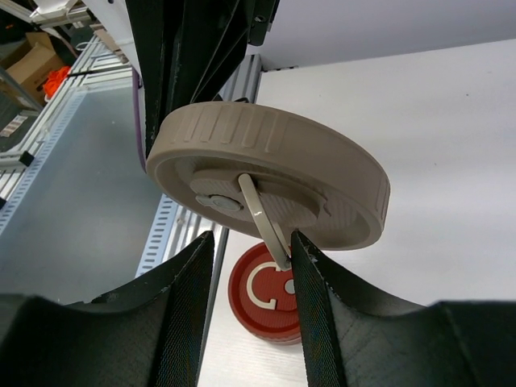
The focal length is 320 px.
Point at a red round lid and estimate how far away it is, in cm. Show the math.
Pixel: (262, 297)
Edges: (255, 246), (268, 340)
Apparent size = √((268 - 255)² + (340 - 246)²) = 95 px
Physical size ≈ 10.9 cm
Depth = focal length × physical size / apparent size = 320 × 10.9 / 95 = 36.7 cm
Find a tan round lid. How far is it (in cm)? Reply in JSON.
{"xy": [319, 185], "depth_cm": 11.2}
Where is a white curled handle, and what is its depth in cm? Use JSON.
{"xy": [272, 237], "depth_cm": 12.9}
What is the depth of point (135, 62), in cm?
40.4
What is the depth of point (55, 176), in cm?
67.0
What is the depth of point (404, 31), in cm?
62.6
